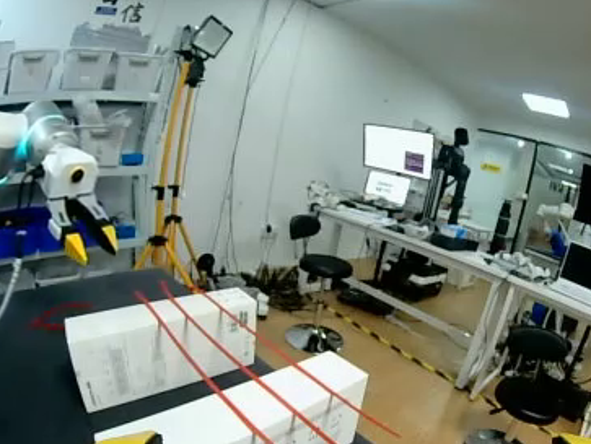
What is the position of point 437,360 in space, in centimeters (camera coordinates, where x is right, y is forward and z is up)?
(91.5, 196.9, -89.0)

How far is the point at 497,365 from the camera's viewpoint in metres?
1.847

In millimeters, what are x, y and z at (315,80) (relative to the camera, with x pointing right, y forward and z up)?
(136, 3151, 1386)

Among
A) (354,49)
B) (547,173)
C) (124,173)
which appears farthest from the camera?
(547,173)

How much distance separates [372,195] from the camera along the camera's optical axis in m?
2.643

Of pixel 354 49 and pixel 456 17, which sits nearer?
pixel 456 17

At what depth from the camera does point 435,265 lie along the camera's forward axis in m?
3.321

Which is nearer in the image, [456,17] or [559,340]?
[559,340]

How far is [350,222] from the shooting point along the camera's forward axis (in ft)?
7.538

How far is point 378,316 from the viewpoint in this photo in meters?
2.575

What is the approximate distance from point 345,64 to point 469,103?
9.175ft

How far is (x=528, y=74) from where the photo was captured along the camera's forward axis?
293.9 cm

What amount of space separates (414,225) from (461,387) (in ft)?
3.372

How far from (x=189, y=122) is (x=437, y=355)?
2.445 metres

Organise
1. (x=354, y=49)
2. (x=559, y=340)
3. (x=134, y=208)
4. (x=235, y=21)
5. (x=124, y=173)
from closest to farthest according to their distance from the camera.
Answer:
(x=559, y=340) → (x=124, y=173) → (x=134, y=208) → (x=235, y=21) → (x=354, y=49)

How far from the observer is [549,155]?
14.510ft

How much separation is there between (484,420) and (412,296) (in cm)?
176.1

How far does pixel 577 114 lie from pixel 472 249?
11.042 ft

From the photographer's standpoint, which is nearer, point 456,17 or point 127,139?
point 127,139

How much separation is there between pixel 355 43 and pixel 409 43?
62.7cm

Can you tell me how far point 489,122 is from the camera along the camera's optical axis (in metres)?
5.259

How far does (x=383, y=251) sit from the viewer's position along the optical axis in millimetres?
2789

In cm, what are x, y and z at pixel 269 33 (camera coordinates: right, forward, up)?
(-29.5, 269.3, 166.6)
